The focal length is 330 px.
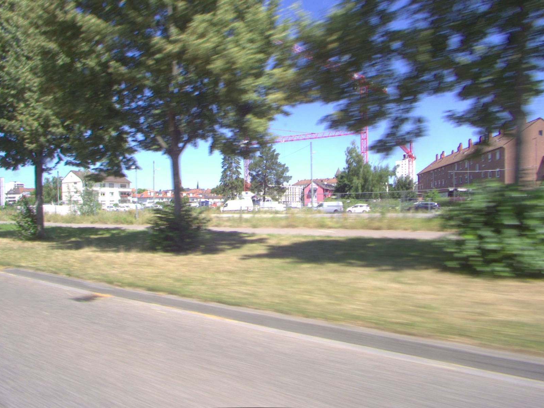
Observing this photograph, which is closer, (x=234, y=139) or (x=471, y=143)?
(x=471, y=143)

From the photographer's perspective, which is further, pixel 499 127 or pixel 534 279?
pixel 499 127

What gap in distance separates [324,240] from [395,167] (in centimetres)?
5706

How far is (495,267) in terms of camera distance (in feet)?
21.9

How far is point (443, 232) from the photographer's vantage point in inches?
290

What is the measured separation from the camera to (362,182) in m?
67.4

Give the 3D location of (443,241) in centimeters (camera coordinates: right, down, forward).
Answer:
(333, 70, 669)

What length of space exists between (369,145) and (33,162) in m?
16.4

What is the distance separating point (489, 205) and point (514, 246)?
0.86m

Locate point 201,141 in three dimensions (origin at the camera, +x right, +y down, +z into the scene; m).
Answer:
(-3.01, -2.55, 13.99)

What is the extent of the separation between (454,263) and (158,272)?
6053 mm

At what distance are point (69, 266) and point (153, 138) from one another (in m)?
8.17

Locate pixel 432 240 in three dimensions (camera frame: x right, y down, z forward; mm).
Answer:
(3320, 724, 7112)

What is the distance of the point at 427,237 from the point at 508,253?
1515 mm

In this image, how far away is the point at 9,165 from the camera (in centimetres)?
1887

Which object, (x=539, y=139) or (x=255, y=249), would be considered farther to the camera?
(x=539, y=139)

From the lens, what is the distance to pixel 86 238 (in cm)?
1692

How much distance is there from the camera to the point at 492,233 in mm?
6695

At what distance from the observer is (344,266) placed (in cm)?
810

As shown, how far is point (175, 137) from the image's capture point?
13096mm

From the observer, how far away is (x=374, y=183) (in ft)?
217

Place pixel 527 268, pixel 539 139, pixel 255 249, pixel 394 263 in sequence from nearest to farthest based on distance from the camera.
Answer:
pixel 527 268 → pixel 394 263 → pixel 255 249 → pixel 539 139

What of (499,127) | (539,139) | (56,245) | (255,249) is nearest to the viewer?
(255,249)
